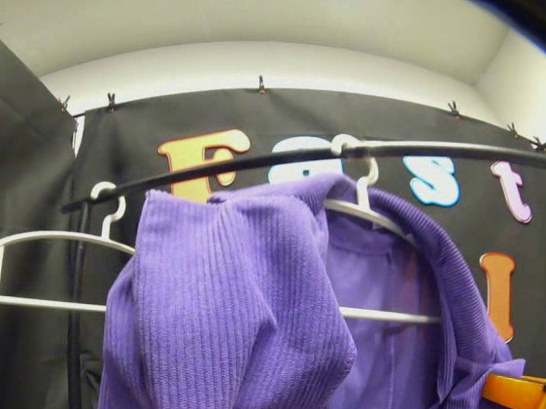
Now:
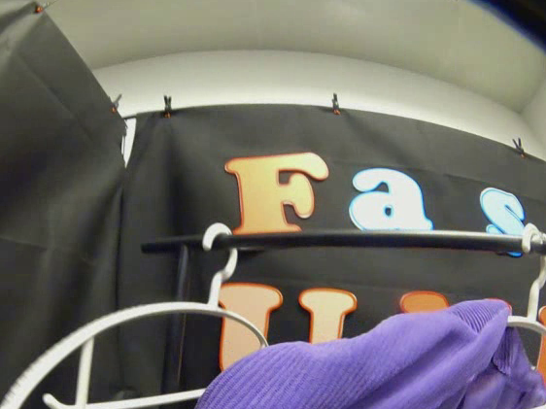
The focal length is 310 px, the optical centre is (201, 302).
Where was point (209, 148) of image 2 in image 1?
[146, 134]
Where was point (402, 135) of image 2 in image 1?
[326, 106]
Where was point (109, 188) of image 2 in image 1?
[60, 177]
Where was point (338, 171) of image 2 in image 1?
[260, 143]
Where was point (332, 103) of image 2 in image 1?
[258, 84]
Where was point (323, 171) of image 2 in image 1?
[245, 144]
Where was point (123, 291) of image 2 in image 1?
[76, 265]
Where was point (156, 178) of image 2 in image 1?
[101, 165]
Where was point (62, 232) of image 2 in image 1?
[17, 215]
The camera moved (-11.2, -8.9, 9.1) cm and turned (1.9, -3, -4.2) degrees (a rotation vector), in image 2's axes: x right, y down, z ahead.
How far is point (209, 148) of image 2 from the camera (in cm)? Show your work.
In image 1: (146, 134)
Lens distortion: too large to triangulate
Estimated depth ≈ 80.6 cm
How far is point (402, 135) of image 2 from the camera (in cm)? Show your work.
In image 1: (326, 106)
Lens distortion: too large to triangulate
Estimated depth ≈ 65.5 cm
